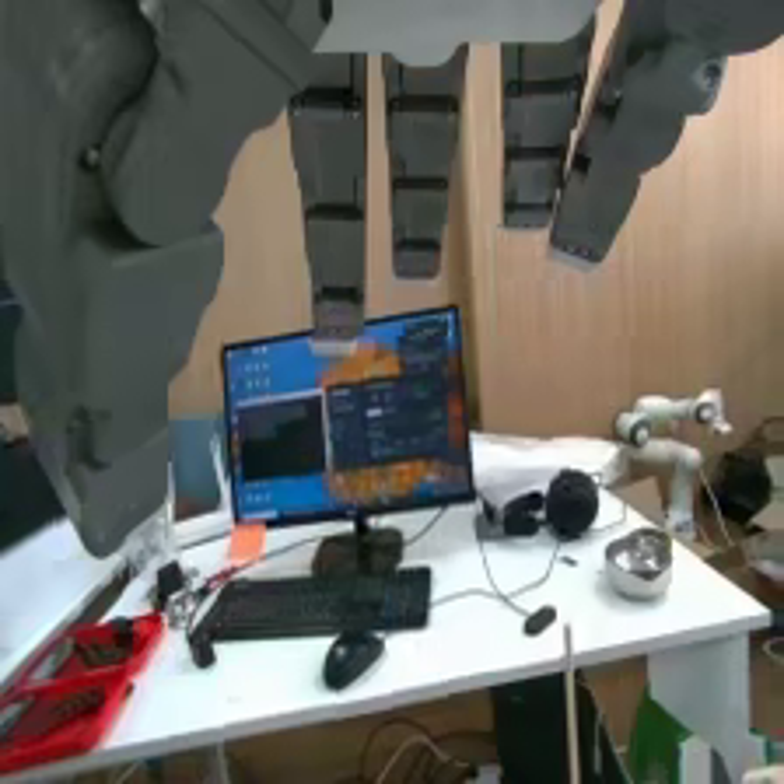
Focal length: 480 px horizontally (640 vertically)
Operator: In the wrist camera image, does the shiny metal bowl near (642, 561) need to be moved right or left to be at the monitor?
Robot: left
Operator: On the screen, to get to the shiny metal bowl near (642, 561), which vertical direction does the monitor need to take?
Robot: down
